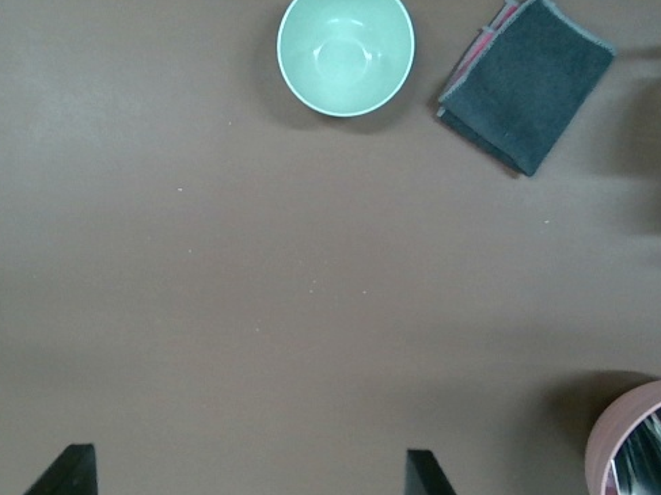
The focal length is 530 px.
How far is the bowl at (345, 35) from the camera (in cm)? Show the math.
True size: about 12.1 cm
Edge pixels: (277, 45), (414, 45)
Size in pixels = 414 - 277 = 137 px
Depth = focal length * true size / size in pixels = 530 * 12.1 / 137 = 46.8 cm
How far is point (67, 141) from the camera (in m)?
0.529
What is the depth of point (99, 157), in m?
0.530
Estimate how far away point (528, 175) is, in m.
0.506
